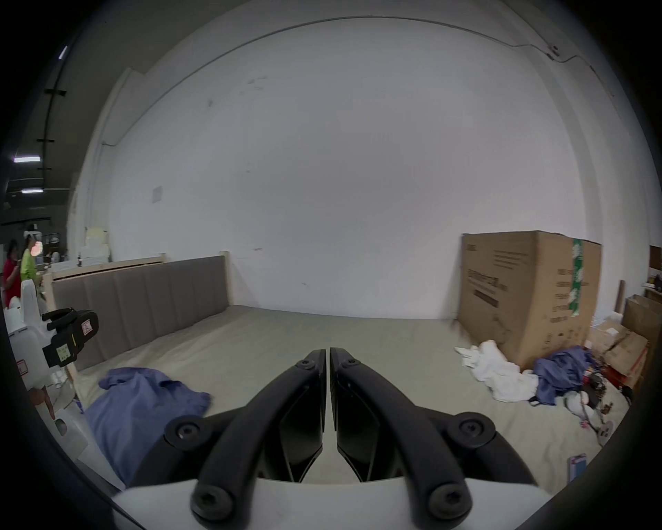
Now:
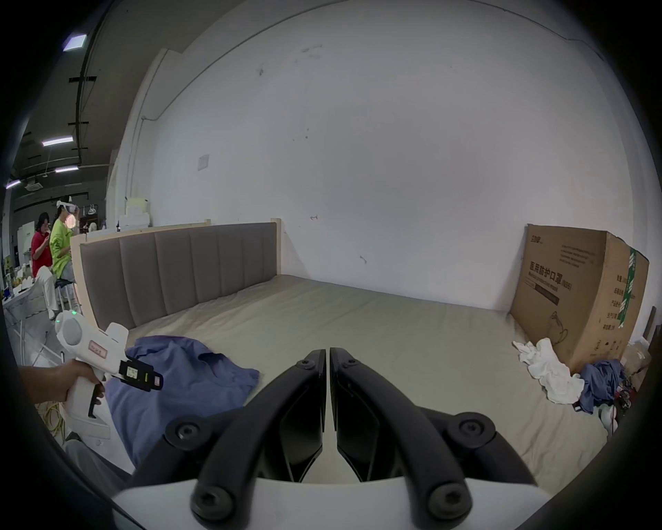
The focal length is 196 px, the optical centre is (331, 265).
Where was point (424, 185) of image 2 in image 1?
[358, 210]
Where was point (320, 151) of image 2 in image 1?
[262, 185]
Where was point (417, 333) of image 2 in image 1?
[356, 350]
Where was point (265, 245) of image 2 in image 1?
[215, 277]
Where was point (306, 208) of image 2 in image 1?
[252, 240]
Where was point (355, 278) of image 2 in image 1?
[302, 304]
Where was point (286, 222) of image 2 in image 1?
[234, 254]
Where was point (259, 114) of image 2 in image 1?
[208, 147]
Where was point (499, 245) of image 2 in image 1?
[436, 258]
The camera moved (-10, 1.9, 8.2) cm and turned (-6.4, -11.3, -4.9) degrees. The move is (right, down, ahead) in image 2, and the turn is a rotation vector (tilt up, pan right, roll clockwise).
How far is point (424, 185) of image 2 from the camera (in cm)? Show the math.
Same point in image 1: (358, 210)
Lens distortion: too large to triangulate
Depth by eye ≈ 90.0 cm
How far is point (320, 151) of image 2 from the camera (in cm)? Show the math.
Same point in image 1: (262, 185)
Lens distortion: too large to triangulate
Depth by eye ≈ 110.2 cm
